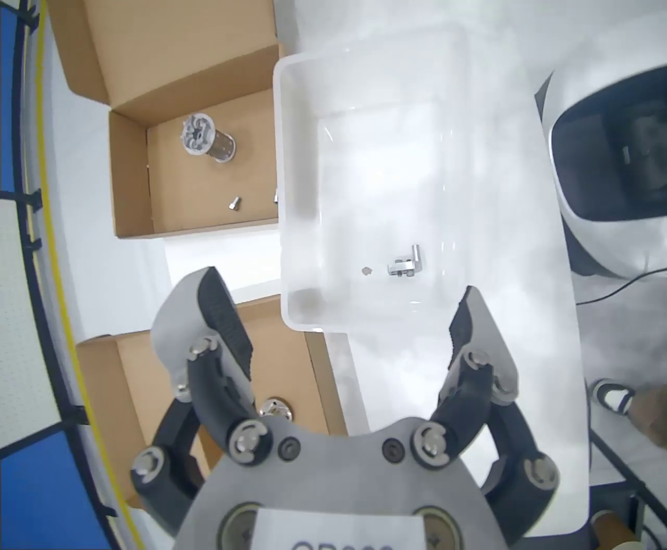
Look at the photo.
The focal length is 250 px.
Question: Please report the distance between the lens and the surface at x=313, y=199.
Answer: ~0.352 m.

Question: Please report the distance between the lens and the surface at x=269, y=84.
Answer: ~0.356 m.

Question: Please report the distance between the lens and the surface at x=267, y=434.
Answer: ~0.062 m.

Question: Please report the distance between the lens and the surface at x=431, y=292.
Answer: ~0.323 m.

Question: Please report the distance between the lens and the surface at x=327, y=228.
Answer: ~0.353 m.

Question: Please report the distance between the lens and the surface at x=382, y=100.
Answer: ~0.318 m.

